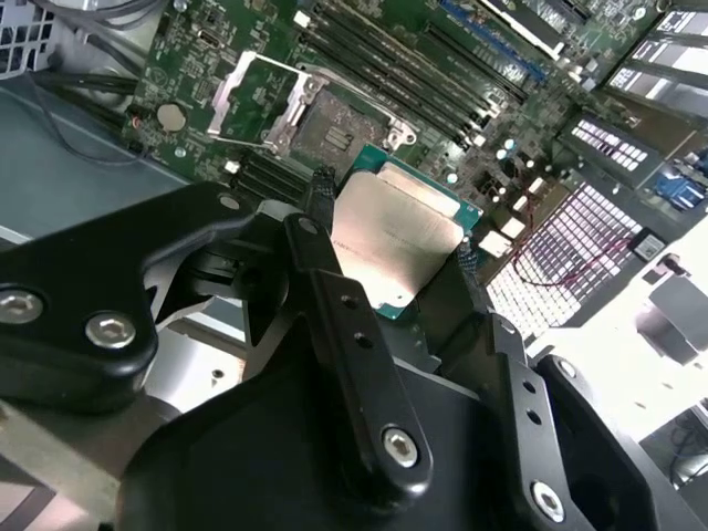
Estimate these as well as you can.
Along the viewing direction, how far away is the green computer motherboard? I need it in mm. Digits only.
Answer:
318
